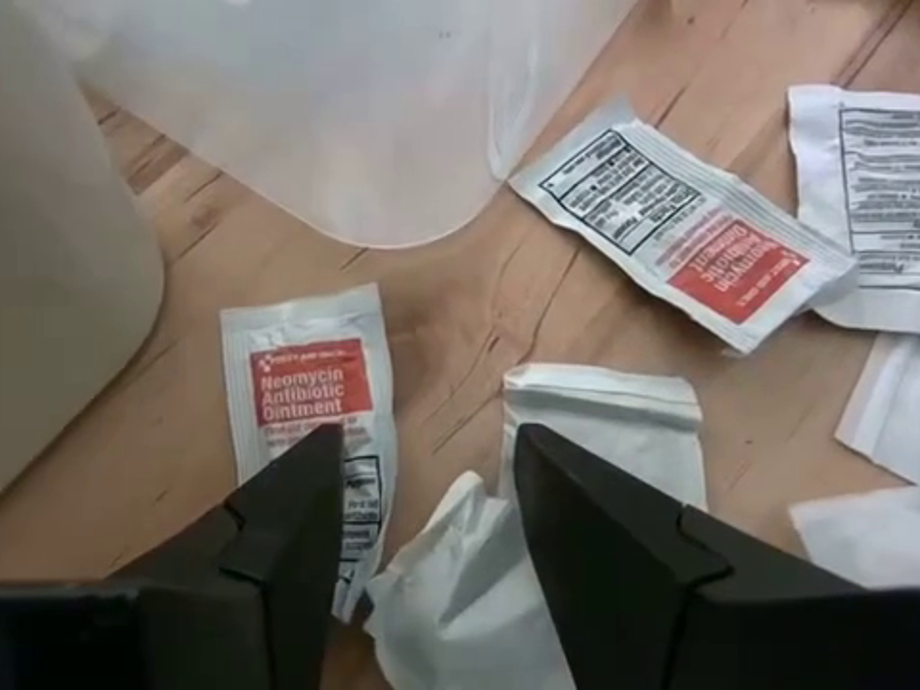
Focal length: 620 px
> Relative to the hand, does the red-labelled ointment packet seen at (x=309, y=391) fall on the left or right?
left
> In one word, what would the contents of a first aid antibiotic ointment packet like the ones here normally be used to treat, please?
Wounds
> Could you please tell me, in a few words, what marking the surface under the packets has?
Wood grain with dark cracks
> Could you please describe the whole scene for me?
Several small packets and pieces of white wrapping lie on a wooden surface, some printed and some plain. Pale, translucent rounded shapes fill the upper left, and two dark gripper fingers reach in from the bottom.
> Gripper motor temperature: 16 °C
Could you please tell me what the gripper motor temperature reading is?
The gripper motor temperature is 16 °C.
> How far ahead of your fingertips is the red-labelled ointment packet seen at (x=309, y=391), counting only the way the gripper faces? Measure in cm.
0.8 cm
